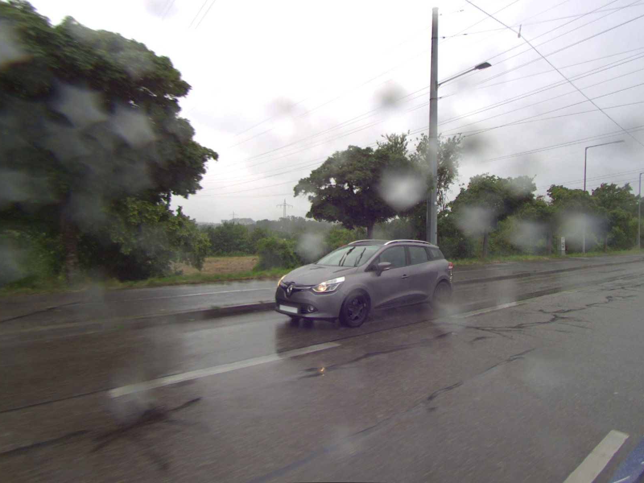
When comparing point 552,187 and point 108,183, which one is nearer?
point 108,183

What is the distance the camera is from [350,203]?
14554 millimetres

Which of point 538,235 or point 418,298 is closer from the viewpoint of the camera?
point 418,298

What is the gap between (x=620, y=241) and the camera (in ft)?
156

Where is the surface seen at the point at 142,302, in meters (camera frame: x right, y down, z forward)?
(-3.58, 1.17, 8.16)

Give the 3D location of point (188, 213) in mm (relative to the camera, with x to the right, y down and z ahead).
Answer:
(-10592, -2154, 32423)

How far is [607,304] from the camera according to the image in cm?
898

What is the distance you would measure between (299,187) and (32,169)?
8.57 m

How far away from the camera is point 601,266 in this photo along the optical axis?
2161 centimetres

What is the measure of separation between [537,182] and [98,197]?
1926 centimetres

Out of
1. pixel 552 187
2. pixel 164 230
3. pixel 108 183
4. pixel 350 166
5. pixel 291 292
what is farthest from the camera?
pixel 552 187

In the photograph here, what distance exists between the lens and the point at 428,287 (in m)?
8.08

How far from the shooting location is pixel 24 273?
19636 mm

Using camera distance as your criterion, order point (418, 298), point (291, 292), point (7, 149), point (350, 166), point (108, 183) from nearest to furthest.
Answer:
point (291, 292) → point (418, 298) → point (7, 149) → point (108, 183) → point (350, 166)

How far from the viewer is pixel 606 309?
828 cm

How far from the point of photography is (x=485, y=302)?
9.14m

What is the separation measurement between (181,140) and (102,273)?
22.7 metres

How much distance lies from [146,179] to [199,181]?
1.51 meters

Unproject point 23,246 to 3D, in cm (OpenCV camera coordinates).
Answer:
(-1473, 22, 2040)

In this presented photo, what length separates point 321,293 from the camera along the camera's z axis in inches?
262

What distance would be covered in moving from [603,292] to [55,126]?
14.1 m

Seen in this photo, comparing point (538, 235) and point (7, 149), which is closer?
point (7, 149)

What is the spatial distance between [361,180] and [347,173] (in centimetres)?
54
